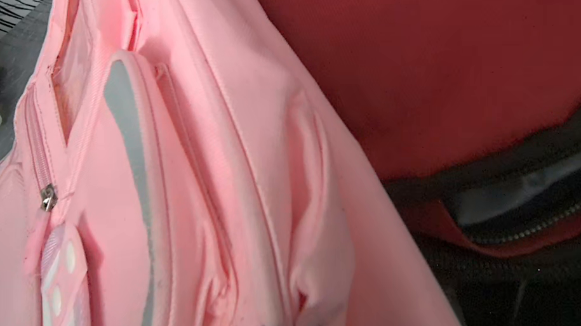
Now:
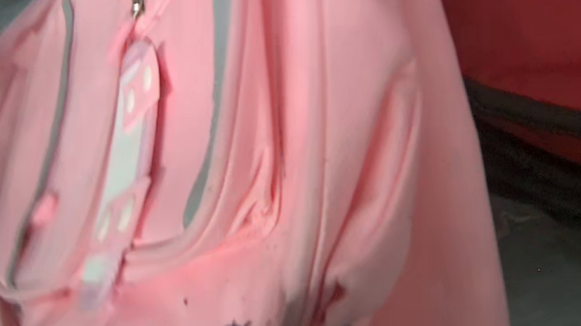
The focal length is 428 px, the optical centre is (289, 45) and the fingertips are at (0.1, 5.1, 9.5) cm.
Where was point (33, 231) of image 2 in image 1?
out of view
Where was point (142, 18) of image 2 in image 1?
[56, 206]
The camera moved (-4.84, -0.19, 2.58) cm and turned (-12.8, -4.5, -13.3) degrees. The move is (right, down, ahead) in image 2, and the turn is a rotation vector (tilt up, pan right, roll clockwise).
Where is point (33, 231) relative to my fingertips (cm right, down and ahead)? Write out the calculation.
In image 1: out of view, so can't triangulate
Depth by eye ≈ 27.4 cm
Right of the camera ≈ -16.5 cm
Down from the camera ≈ 11.1 cm
Offset = (right, down, depth) − fingertips = (-16.5, 11.1, 27.4) − (0.1, 5.1, 9.5) = (-16.6, 6.0, 17.9) cm
Between the fingers? no
